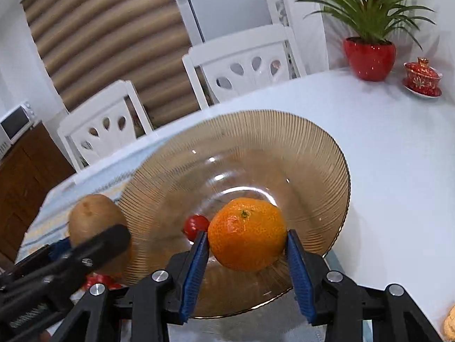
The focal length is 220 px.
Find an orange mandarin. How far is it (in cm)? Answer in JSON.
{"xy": [247, 233], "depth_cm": 10.5}
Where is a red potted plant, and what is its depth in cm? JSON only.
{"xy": [370, 55], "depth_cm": 41.0}
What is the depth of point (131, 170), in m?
0.435
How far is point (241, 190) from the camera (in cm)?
30.1
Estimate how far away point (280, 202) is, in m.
0.269
